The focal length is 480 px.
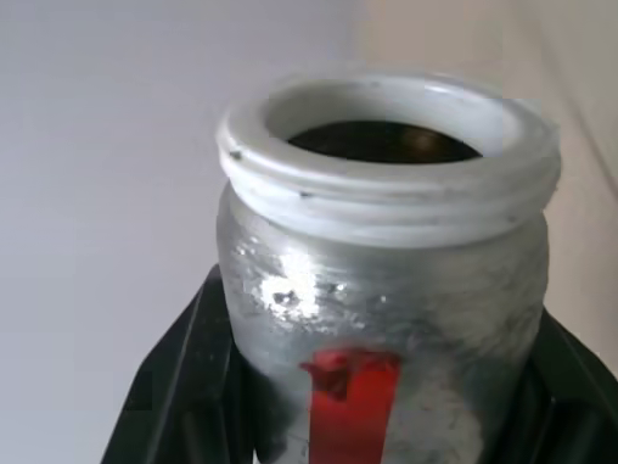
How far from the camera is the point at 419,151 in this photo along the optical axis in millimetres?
67

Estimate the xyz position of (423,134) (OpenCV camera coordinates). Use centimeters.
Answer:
(1.6, -1.3, 6.6)

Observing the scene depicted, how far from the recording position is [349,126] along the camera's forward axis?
0.068 metres

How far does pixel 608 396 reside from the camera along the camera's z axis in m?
0.061

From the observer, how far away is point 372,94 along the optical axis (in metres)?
0.065

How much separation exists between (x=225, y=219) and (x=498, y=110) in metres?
0.037

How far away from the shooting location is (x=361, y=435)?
6.0cm

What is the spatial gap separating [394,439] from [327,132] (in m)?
0.042

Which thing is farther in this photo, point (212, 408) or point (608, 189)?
point (608, 189)

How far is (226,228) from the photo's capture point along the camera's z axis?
2.43 inches

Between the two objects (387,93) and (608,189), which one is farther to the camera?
(608,189)

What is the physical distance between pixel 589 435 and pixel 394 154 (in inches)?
1.75

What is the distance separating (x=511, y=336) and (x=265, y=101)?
4.3cm

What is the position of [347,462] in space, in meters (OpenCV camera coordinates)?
(0.005, 0.030, 0.063)

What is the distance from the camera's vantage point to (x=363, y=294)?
0.053 m

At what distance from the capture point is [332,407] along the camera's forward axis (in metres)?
0.059

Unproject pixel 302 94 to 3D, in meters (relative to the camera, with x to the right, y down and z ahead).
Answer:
(-0.001, -0.018, 0.064)

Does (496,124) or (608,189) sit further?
(608,189)

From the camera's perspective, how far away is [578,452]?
0.201ft

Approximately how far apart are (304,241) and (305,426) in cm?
2.5
